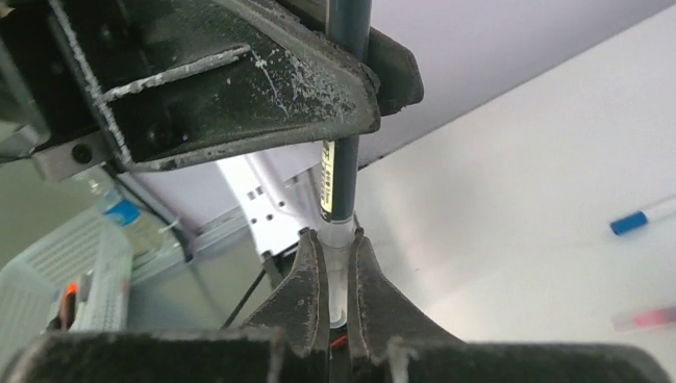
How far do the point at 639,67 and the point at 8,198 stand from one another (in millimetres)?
972

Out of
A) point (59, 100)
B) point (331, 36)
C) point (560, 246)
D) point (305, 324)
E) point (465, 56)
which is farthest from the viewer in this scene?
point (465, 56)

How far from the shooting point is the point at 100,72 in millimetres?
126

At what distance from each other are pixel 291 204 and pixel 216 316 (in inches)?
11.38

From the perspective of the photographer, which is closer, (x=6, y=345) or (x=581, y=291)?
(x=581, y=291)

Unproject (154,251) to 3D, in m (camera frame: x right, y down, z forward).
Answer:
(-0.333, 0.109, 0.820)

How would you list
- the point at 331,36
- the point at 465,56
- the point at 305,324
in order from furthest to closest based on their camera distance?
the point at 465,56
the point at 331,36
the point at 305,324

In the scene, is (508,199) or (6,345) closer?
(508,199)

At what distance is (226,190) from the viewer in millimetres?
780

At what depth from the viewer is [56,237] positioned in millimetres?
836

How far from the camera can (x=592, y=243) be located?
484 mm

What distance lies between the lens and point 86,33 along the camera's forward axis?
123mm

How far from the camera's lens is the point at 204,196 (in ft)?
2.554

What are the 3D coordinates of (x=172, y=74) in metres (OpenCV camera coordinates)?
(-0.044, -0.031, 0.119)

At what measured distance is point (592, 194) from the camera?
522 millimetres

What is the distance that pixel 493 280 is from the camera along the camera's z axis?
506 millimetres

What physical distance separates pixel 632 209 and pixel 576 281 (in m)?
0.109

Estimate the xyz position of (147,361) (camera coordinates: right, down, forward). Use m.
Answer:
(-0.014, 0.012, 0.033)

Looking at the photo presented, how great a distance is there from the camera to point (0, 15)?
0.122 metres

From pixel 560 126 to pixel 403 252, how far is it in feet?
0.921

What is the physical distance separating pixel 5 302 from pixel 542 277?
87.9cm

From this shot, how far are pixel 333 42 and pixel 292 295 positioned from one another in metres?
0.055

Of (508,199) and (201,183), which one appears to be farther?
(201,183)
